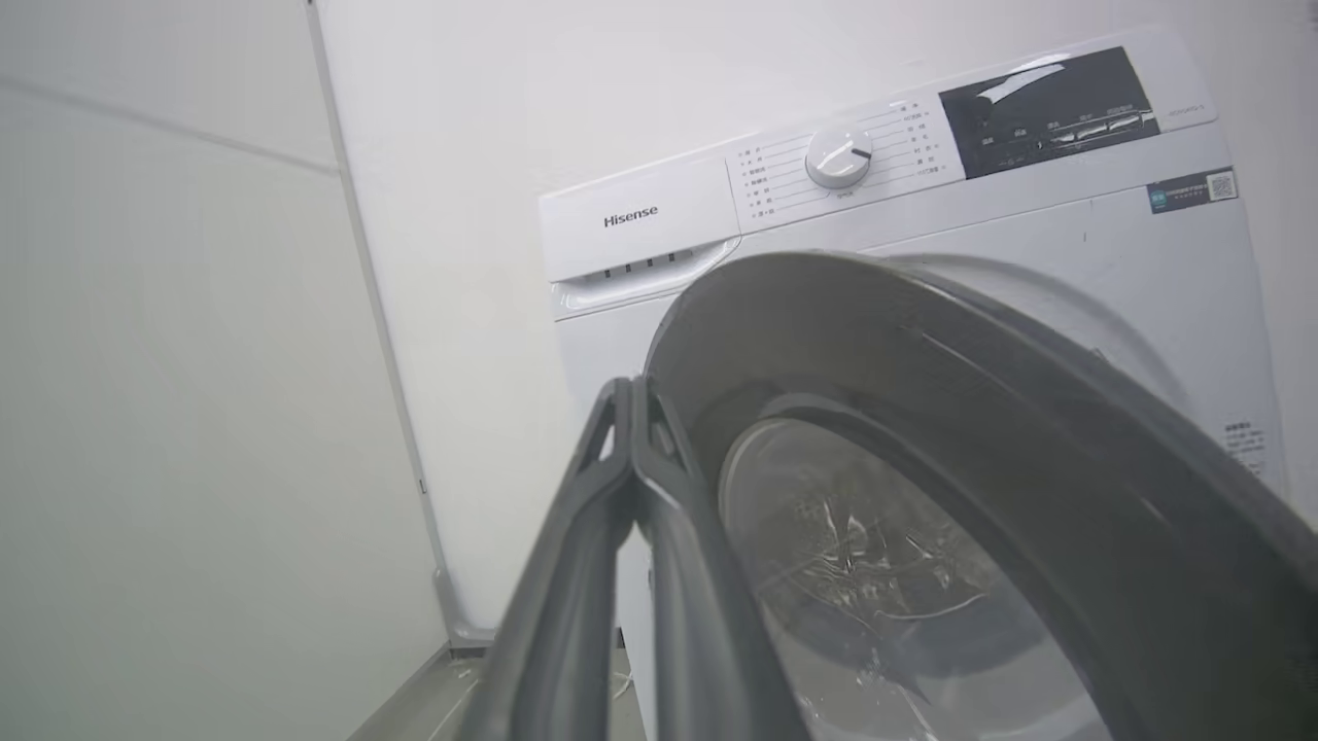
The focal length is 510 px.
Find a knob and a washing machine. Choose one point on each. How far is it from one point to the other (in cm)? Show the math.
Knob: pixel (839, 145), depth ≈ 45.7 cm
Washing machine: pixel (1032, 183), depth ≈ 42.0 cm
Gap in the image plane ≈ 16.1 cm
Depth gap = 45.7 - 42.0 = 3.7 cm
Total distance = sqrt(gap in the image plane^2 + depth gap^2) = sqrt(16.1^2 + 3.7^2) = 16.5 cm
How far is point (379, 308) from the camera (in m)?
1.09
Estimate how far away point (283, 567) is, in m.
0.90
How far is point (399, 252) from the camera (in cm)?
106.2
